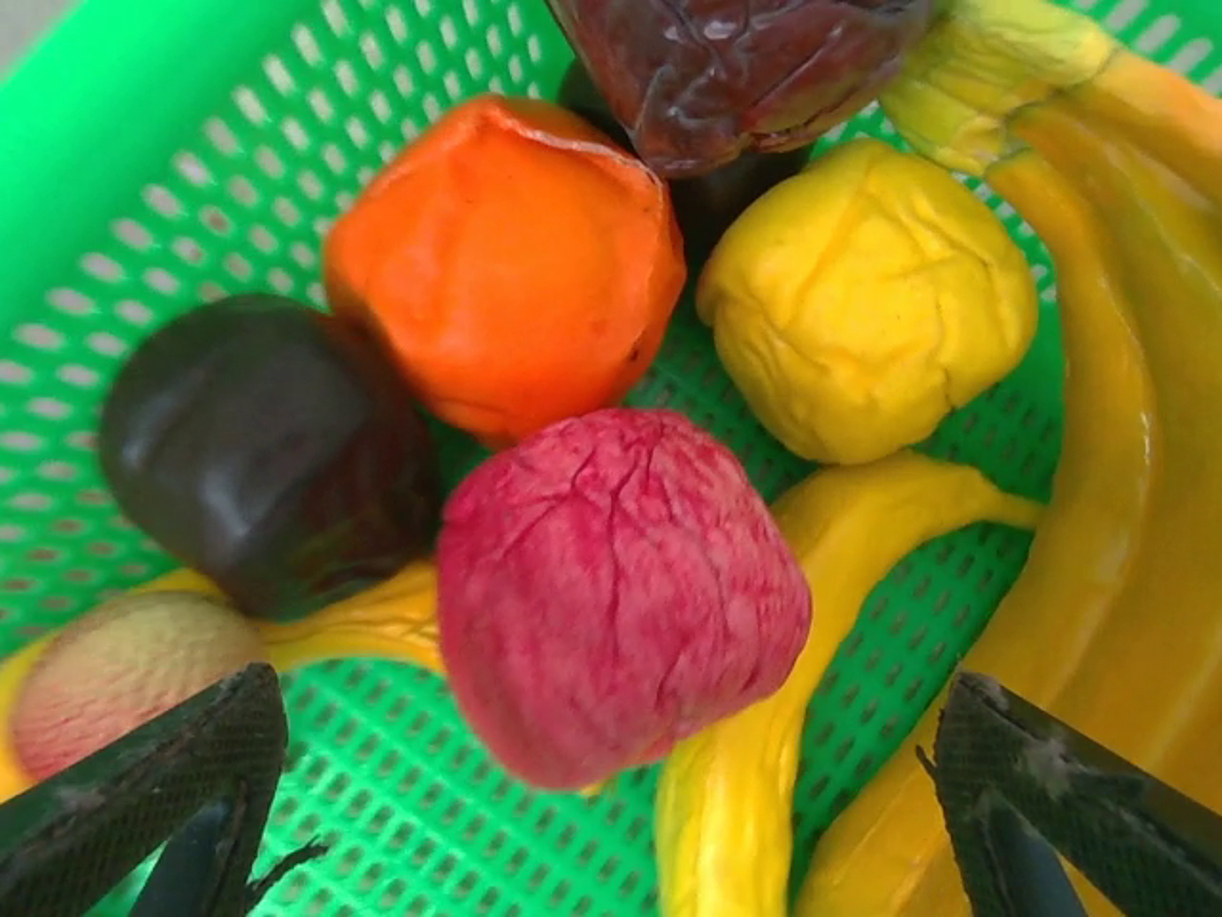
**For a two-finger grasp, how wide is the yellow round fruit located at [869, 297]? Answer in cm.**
Approximately 6.2 cm

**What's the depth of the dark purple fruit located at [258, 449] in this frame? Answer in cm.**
Approximately 12.9 cm

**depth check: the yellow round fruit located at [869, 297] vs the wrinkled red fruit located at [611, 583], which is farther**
The yellow round fruit

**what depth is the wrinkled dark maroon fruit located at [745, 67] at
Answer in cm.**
Approximately 11.0 cm

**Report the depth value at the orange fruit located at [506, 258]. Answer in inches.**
Approximately 5.5 in

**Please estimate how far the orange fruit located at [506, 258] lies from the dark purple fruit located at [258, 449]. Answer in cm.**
Approximately 5.5 cm

